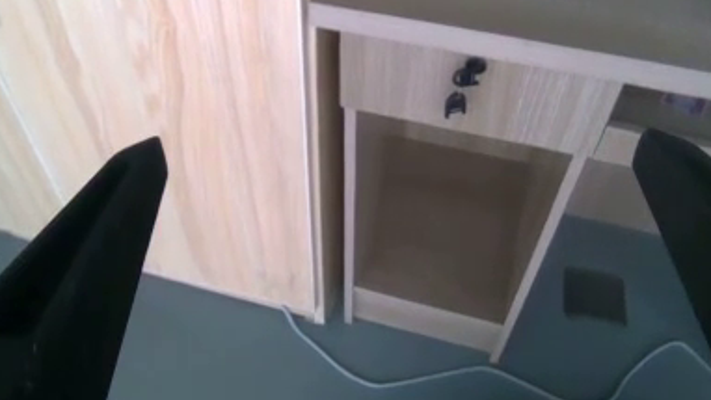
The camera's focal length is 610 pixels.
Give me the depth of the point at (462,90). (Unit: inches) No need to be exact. About 26 in.
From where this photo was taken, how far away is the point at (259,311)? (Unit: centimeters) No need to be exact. About 114 cm.
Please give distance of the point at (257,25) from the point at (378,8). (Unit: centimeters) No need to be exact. About 13 cm.
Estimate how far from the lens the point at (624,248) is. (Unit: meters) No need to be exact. About 1.24 m.
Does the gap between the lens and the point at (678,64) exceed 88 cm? No.
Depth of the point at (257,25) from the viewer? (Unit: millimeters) About 647 mm.
